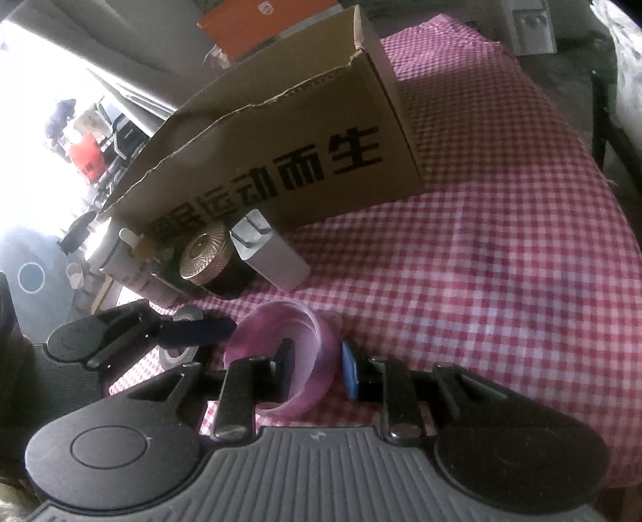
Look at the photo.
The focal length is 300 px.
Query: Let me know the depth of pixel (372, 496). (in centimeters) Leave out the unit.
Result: 4.1
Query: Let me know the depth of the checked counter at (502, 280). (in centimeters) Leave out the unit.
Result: 13.9
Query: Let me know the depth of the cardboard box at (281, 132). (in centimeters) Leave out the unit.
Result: 16.5
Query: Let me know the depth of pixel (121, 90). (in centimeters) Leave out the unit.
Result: 91.7
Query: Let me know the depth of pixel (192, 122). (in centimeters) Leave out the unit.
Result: 37.0
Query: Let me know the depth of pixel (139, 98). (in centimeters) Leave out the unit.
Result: 95.9
